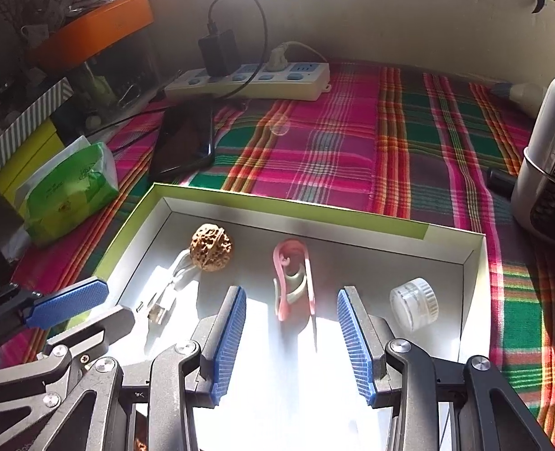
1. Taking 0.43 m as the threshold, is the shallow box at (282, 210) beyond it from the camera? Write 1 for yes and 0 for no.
0
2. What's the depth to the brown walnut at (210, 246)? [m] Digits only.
0.174
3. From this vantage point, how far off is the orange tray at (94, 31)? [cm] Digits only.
28.6
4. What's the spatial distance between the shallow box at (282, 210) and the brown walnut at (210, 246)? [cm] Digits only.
5.2
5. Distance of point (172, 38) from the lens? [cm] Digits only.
42.8
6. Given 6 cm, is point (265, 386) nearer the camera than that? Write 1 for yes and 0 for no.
0
